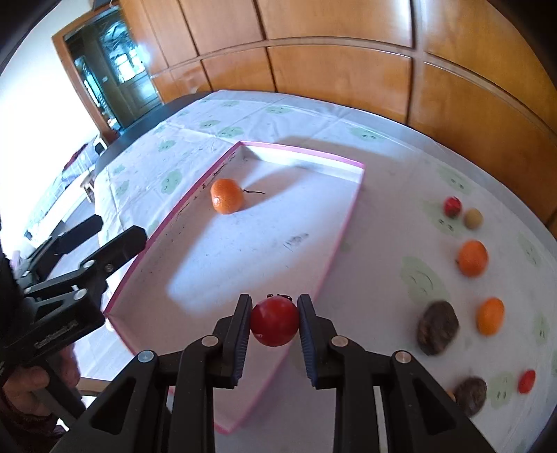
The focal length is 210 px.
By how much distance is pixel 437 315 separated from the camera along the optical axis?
5.07 inches

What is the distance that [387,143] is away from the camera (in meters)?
0.285

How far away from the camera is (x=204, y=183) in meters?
0.265

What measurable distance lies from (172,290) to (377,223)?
237 millimetres

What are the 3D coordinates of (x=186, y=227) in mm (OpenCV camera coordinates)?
(-111, -20, 254)

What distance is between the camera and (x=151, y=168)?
1.265 feet

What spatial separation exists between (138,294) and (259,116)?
0.396 m

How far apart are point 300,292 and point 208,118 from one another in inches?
19.07

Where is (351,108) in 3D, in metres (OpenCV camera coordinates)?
(0.163, -0.284, 0.365)

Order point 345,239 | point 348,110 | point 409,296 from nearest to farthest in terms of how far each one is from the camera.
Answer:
point 409,296
point 345,239
point 348,110

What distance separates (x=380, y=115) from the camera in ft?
1.160

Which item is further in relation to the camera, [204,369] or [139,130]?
[139,130]

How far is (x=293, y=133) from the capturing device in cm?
33.3

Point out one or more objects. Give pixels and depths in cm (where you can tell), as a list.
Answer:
- red round fruit [275, 321]: 10.1 cm
- shallow pink-rimmed tray [343, 223]

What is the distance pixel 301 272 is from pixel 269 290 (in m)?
0.034

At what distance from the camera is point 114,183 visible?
411mm

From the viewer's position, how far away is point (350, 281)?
190 mm

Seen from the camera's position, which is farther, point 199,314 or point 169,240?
point 169,240
